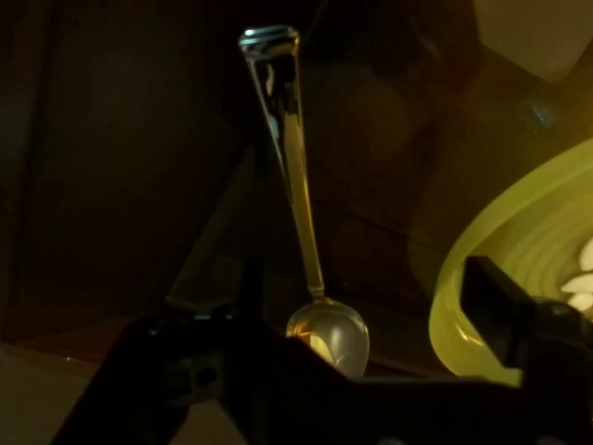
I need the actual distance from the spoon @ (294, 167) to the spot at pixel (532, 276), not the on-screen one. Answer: Roughly 12.9 centimetres.
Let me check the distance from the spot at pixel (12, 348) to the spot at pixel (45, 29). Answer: Roughly 19.8 centimetres.
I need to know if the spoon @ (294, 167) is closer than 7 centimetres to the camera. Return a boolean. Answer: False
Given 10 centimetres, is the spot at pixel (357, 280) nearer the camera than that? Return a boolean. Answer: False
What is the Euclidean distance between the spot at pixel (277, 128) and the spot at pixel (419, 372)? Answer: Roughly 20.2 centimetres.
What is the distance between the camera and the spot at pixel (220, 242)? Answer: Roughly 19.1 centimetres.
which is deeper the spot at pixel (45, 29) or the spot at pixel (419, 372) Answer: The spot at pixel (419, 372).
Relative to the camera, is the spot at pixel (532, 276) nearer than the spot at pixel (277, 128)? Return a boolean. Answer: False
